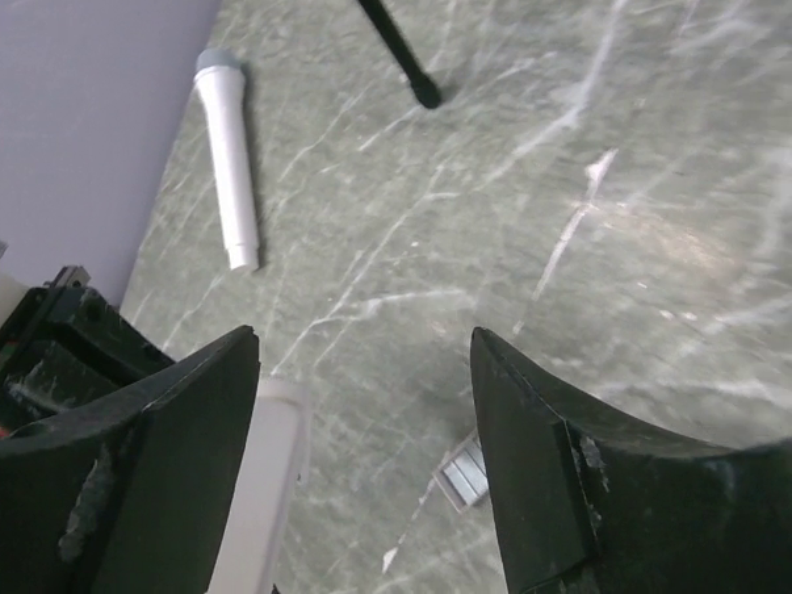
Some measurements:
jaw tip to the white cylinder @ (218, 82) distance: 44.9 cm
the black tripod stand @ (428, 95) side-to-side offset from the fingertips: right 3.7 cm
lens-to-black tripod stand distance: 36.9 cm
